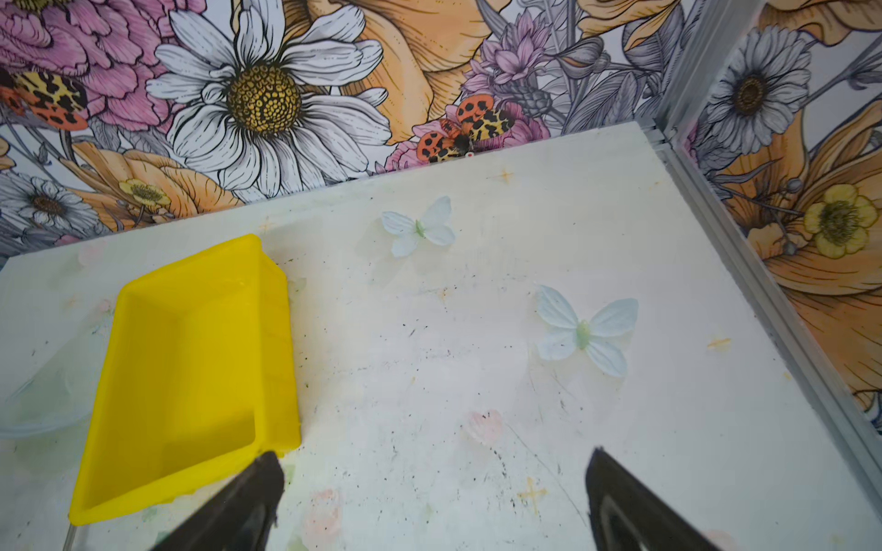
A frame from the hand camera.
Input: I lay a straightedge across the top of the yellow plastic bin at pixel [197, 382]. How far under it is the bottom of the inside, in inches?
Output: 2.8
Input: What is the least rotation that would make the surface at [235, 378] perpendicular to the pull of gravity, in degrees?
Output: 2
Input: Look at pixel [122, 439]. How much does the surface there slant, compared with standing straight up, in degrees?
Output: 3
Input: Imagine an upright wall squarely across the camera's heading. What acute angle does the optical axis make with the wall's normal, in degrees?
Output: 60
